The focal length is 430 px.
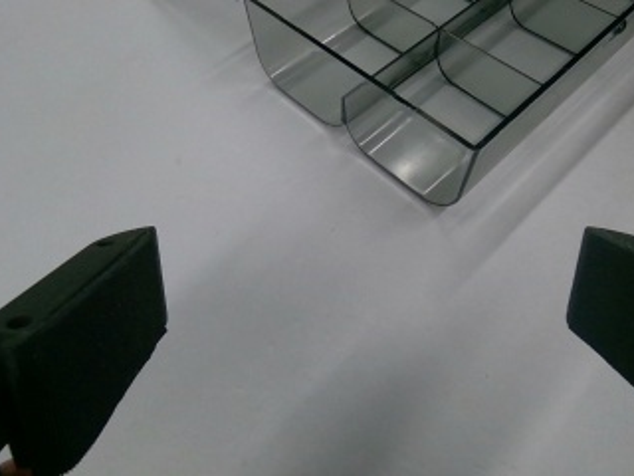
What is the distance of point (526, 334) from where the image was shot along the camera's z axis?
14.8cm

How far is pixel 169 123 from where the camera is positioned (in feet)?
0.689

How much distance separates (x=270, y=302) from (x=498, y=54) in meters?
0.169

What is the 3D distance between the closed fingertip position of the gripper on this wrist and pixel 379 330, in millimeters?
49

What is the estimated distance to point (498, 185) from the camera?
178mm

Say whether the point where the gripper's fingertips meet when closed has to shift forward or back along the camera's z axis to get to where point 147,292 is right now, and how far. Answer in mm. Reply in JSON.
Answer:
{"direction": "back", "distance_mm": 28}

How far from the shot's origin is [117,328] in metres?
0.077

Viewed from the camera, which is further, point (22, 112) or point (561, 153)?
point (22, 112)

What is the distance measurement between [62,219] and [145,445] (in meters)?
0.103

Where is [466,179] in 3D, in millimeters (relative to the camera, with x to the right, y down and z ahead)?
(53, -21, 149)

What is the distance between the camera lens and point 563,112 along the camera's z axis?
19.4 centimetres

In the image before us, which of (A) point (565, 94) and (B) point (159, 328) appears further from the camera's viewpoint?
(A) point (565, 94)

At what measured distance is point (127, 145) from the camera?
20.5 centimetres

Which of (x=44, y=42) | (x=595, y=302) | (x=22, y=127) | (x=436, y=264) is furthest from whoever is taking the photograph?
(x=44, y=42)

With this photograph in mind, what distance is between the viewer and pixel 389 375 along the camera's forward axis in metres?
0.146

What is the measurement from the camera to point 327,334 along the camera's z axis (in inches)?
6.09

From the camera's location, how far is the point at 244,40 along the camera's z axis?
23.5 cm

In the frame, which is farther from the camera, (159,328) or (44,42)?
(44,42)

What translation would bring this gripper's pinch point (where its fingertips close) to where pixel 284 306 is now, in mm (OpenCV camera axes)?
(-26, 18, 48)

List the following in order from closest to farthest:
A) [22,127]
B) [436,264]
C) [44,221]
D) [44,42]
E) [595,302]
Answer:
[595,302] < [436,264] < [44,221] < [22,127] < [44,42]

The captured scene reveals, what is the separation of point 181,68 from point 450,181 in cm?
15.7

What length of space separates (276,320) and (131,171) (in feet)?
0.326

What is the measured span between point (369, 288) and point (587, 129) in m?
0.126

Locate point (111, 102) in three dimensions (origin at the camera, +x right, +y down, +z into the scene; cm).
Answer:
(-10.3, -6.8, 22.0)

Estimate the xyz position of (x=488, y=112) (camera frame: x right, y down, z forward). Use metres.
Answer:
(0.080, -0.059, 0.197)

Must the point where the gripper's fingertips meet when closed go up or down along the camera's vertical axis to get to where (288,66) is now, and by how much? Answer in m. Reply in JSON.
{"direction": "up", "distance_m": 0.085}

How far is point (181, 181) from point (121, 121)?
5.1 cm
